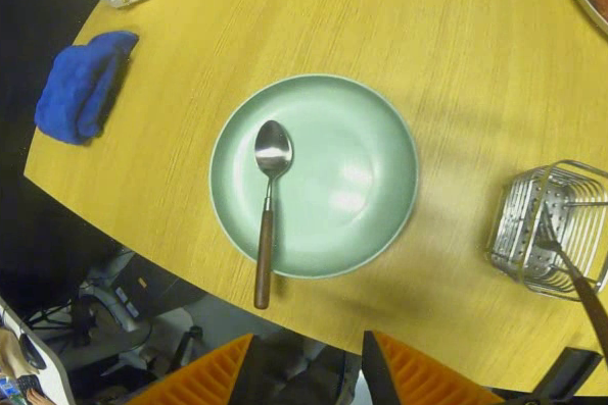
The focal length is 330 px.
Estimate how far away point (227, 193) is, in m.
0.347
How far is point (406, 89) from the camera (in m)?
0.309
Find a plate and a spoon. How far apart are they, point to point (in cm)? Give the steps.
Plate: at (347, 186), depth ≈ 32.2 cm
Spoon: at (275, 152), depth ≈ 33.3 cm
Offset in the image plane ≈ 8.2 cm
Depth offset = 33.3 − 32.2 = 1.1 cm
Distance = √(offset in the image plane² + depth offset²) = √(8.2² + 1.1²) = 8.3 cm
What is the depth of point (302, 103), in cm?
33.2
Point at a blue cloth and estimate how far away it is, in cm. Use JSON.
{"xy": [88, 63], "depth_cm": 35.8}
